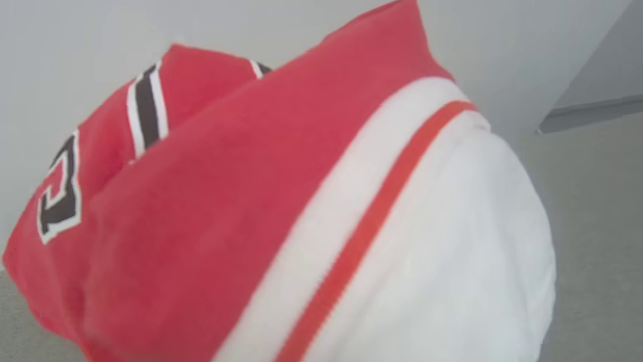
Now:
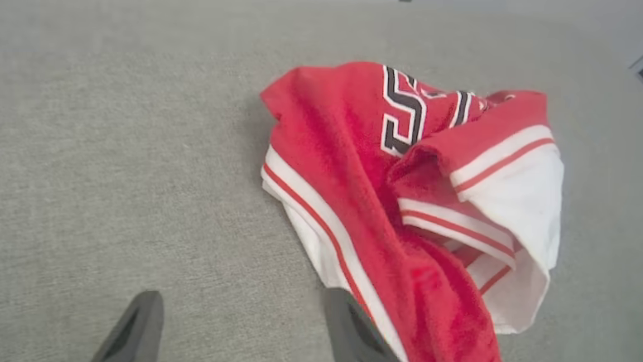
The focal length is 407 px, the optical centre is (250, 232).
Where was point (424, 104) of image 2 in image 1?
moved
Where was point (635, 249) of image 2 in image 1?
out of view
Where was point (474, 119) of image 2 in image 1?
moved
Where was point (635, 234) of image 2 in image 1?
out of view
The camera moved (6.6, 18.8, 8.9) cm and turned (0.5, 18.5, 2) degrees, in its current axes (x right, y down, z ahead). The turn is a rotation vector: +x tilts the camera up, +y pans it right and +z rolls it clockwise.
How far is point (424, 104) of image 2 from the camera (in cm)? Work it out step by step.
In image 1: it moved, so can't triangulate
Depth by eye ≈ 22.0 cm
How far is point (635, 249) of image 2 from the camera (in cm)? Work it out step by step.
In image 1: out of view, so can't triangulate
Depth by eye ≈ 31.6 cm
